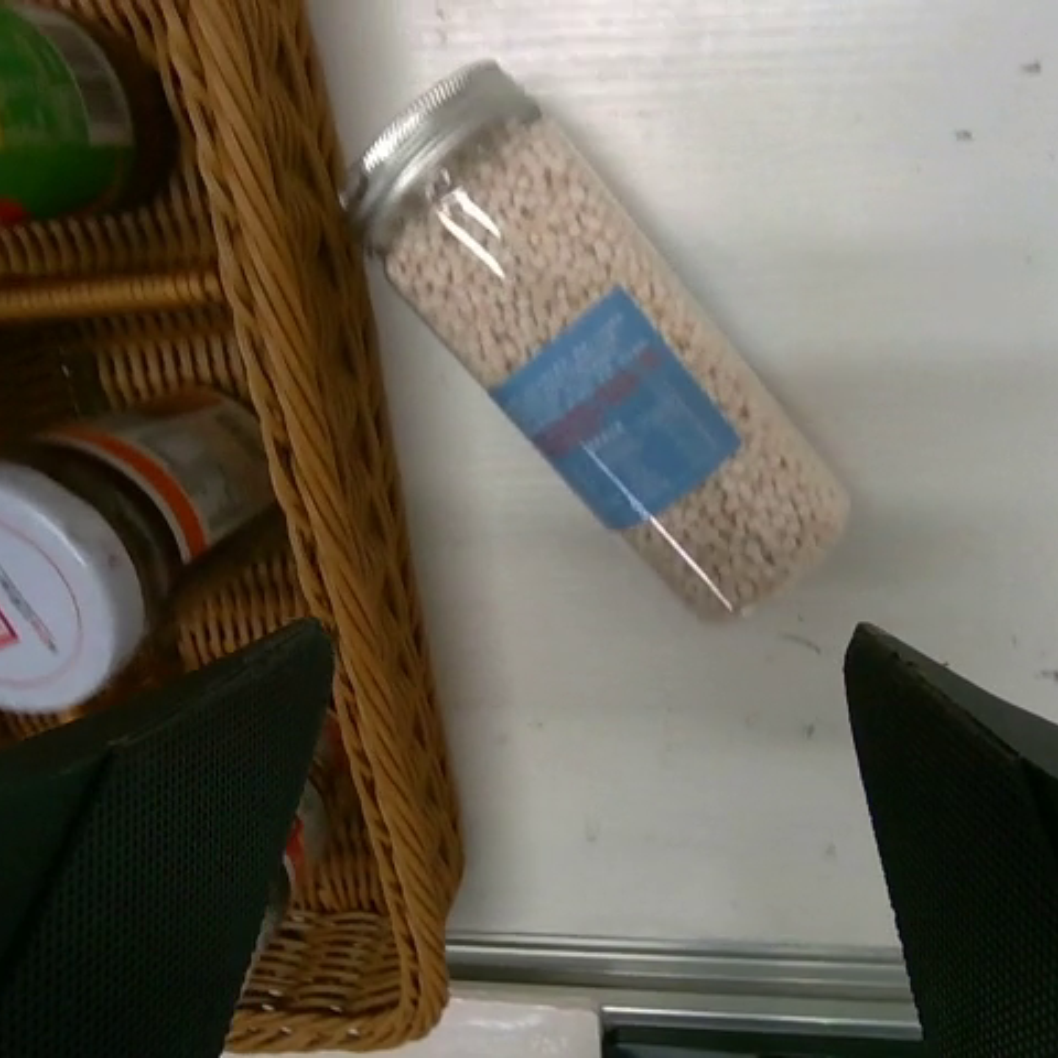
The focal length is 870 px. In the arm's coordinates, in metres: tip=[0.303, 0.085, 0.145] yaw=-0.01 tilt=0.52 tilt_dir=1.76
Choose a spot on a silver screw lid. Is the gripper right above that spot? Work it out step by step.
Silver screw lid: at (477, 98)
Going straight down, the gripper lands at: (632, 498)
Error right in the image ≈ -0.039 m
Error up in the image ≈ 0.093 m
Image right, in the arm's axes = (cos(yaw), sin(yaw)) = (cos(-0.01), sin(-0.01)) = (1.000, -0.010)
Image up, in the arm's axes = (-sin(yaw), cos(yaw)) = (0.010, 1.000)
Move = error right * image right + error up * image up = -0.039 * (1.000, -0.010) + 0.093 * (0.010, 1.000) = (-0.038, 0.093) m
New position = tip + move = (0.303, 0.085) + (-0.038, 0.093) = (0.265, 0.178) m
Length of the move = sqrt((-0.038)^2 + 0.093^2) = 0.100 m
Lined up (within 0.02 m)? 0.100 >= 0.02, so no
